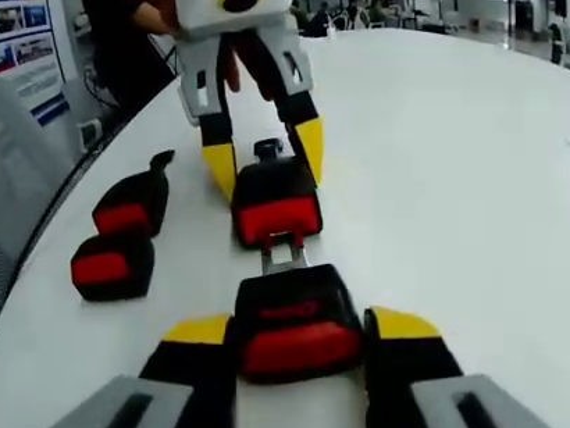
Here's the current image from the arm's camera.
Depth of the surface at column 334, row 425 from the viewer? approximately 9.2cm
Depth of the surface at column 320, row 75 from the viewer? approximately 52.0cm
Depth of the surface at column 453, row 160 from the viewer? approximately 22.1cm
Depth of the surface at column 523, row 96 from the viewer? approximately 33.1cm
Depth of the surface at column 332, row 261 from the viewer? approximately 16.2cm
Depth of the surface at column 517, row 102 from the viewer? approximately 31.3cm
